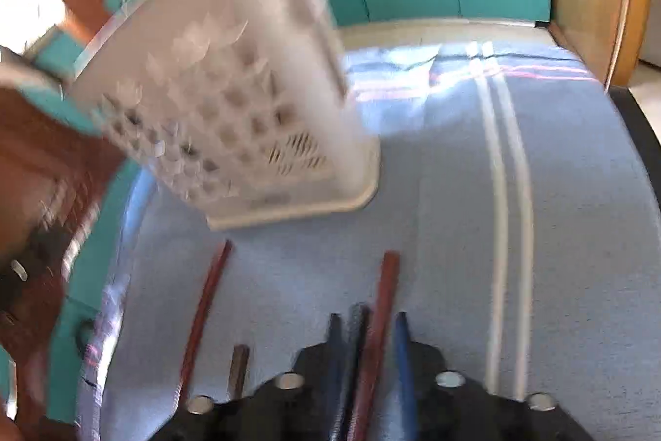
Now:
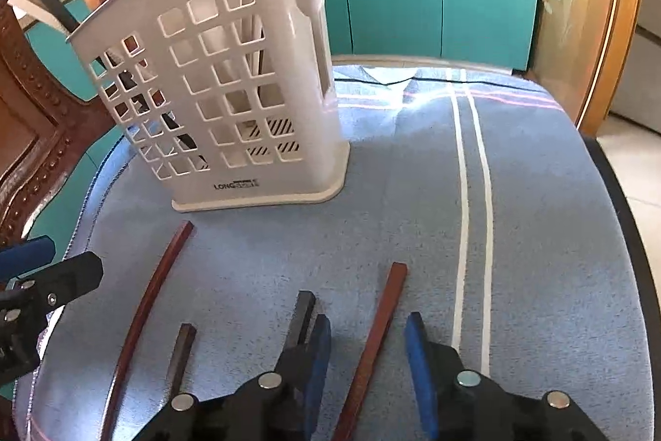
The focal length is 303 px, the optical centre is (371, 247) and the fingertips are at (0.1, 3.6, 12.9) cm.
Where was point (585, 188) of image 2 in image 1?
[627, 175]
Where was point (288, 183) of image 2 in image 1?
[320, 194]
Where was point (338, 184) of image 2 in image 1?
[372, 187]
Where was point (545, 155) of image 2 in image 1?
[584, 139]
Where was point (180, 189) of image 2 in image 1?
[212, 209]
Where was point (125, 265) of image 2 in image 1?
[171, 288]
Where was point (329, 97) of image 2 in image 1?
[347, 102]
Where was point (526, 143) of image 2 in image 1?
[563, 126]
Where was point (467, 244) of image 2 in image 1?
[506, 246]
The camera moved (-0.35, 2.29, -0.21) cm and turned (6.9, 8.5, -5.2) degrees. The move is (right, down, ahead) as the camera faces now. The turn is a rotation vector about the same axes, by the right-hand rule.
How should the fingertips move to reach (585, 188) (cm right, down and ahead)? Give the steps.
Same point in image 1: (627, 175)
Lens distortion: large, but it mostly cancels out here
Corrected for the turn = (627, 175) rotated by (-6.9, -8.5, 5.2) degrees = (558, 237)
Shift in y = 237 - 188 = 49 px
Pixels from centre = 237 - 247 = -10 px
Depth = (focal length · move down - pixels from centre · move ahead) / shift = (303 · 2.29 - (-10) · (-0.21)) / 49 = (693.87 - 2.1) / 49 = 691.77 / 49 = 14.1 cm
Right of the camera ≈ 12.5 cm
Down from the camera ≈ -3.4 cm
From the fingertips = (right, down, depth) - fingertips = (12.5, -3.4, 14.1) - (0.1, 3.6, 12.9) = (12.4, -7.0, 1.2) cm
Between the fingers? no
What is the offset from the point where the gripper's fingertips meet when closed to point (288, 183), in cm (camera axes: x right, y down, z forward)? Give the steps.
Same point in image 1: (320, 194)
Lens distortion: small
Corrected for the turn = (320, 194) rotated by (-6.9, -8.5, 5.2) degrees = (277, 223)
Shift in y = 223 - 183 = 40 px
Pixels from centre = 223 - 247 = -24 px
Depth = (focal length · move down - pixels from centre · move ahead) / shift = (303 · 2.29 - (-24) · (-0.21)) / 40 = (693.87 - 5.04) / 40 = 688.83 / 40 = 17.2 cm
Right of the camera ≈ -4.9 cm
Down from the camera ≈ -3.8 cm
From the fingertips = (right, down, depth) - fingertips = (-4.9, -3.8, 17.2) - (0.1, 3.6, 12.9) = (-5.0, -7.4, 4.3) cm
Between the fingers? no
